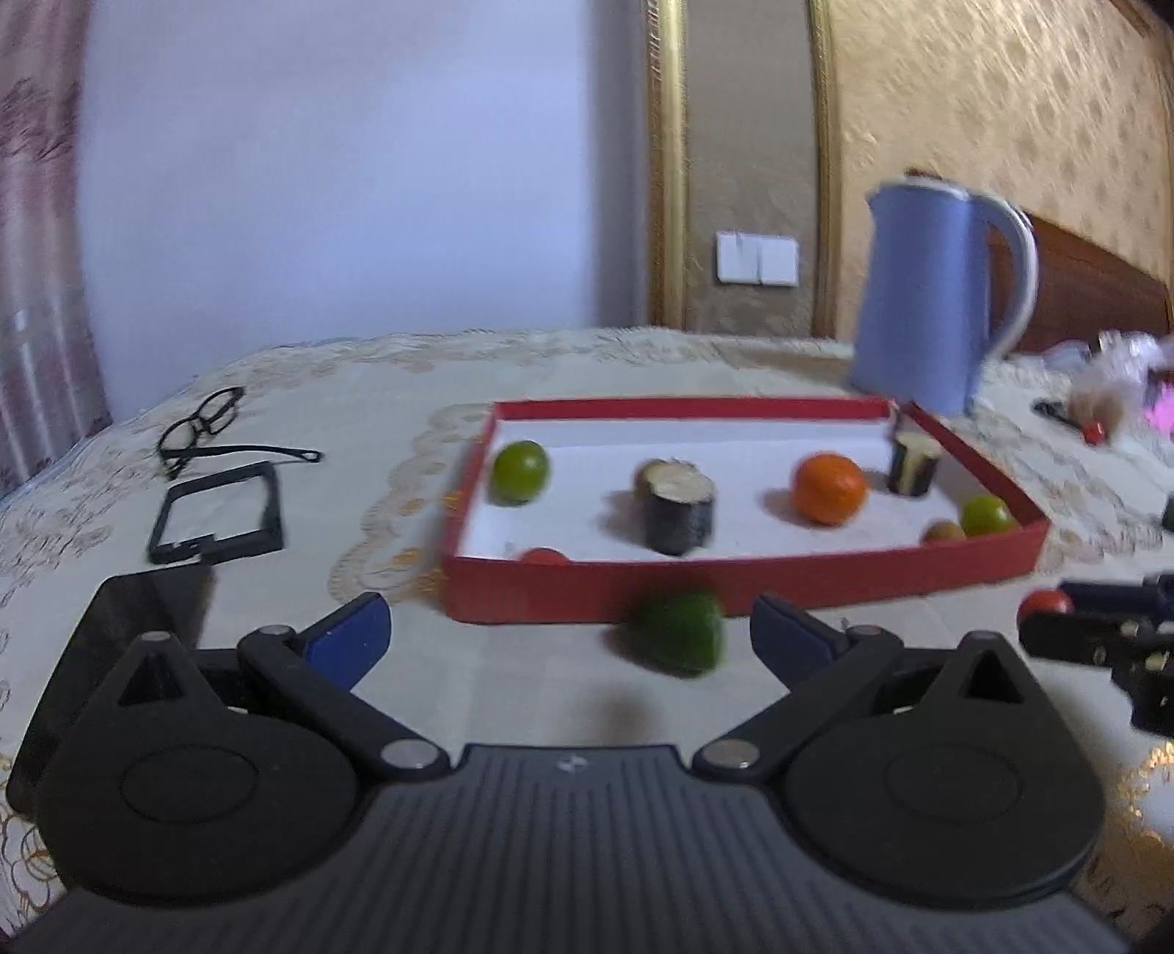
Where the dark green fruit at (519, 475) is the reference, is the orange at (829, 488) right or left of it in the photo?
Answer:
Right
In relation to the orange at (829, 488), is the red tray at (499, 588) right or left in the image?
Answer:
Left
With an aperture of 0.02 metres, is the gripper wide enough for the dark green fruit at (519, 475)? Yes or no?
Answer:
No
